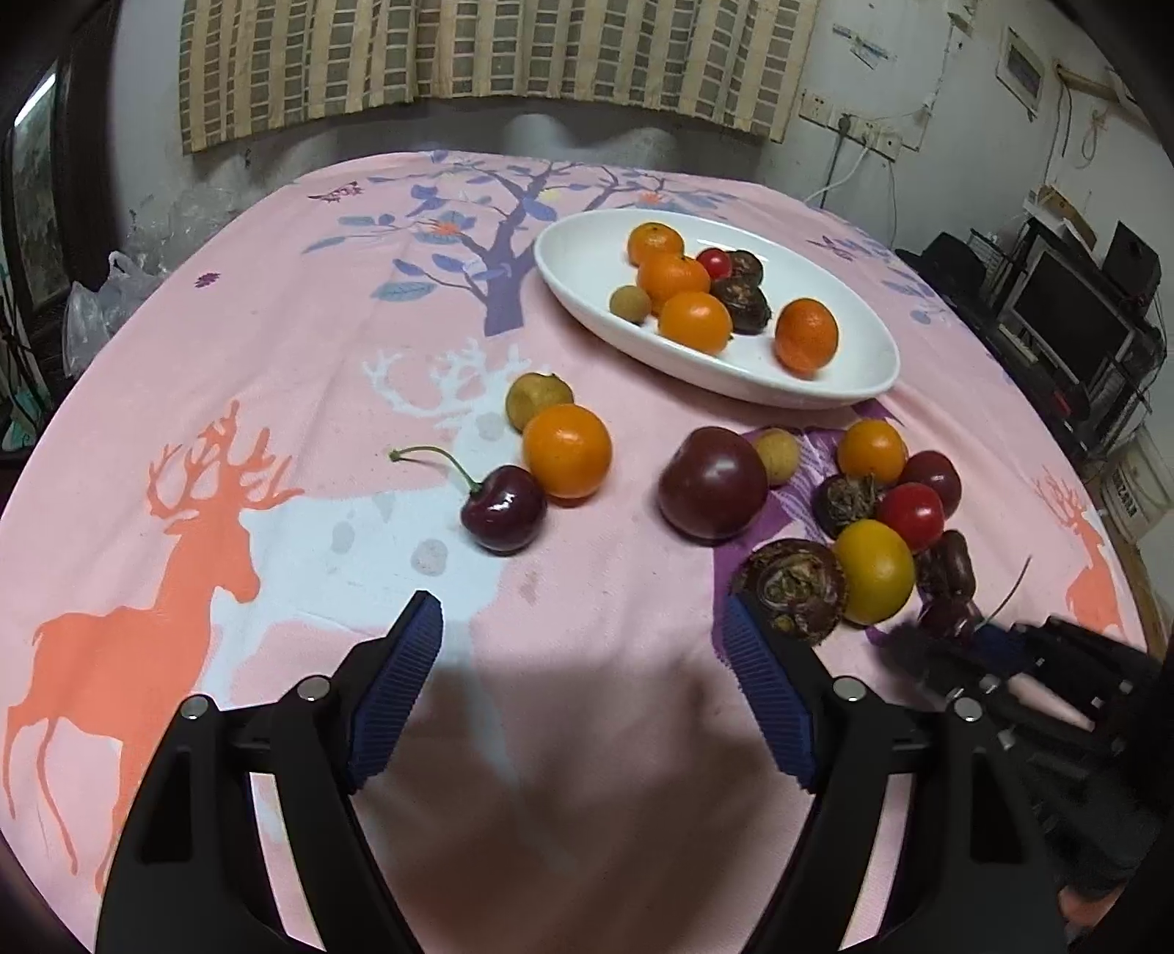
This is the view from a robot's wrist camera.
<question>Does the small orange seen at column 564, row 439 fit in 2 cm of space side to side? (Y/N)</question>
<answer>N.</answer>
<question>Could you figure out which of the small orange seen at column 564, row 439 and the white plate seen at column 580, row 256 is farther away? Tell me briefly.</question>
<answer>The more distant is the white plate.</answer>
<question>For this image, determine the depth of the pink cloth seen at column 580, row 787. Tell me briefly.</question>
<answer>11.0 cm, roughly.</answer>
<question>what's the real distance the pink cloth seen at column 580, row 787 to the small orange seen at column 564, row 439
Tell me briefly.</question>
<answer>roughly 11.5 cm</answer>
